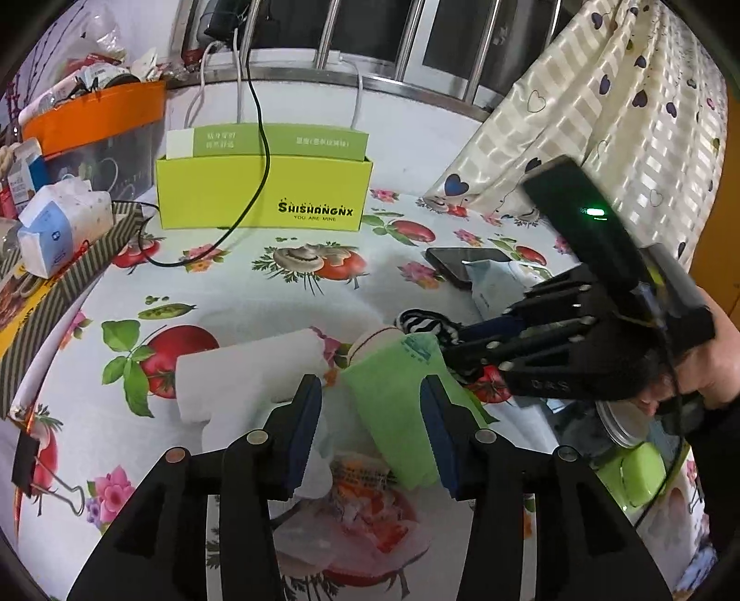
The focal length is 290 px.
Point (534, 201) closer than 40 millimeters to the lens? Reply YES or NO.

NO.

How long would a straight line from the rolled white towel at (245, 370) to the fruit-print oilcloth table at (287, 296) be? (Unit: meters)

0.10 meters.

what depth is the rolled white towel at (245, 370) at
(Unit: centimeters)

16 centimeters.

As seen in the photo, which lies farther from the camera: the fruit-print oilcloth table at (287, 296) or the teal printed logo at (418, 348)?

The fruit-print oilcloth table.

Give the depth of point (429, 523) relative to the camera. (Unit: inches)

5 inches.

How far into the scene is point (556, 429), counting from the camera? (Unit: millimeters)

191 millimeters.

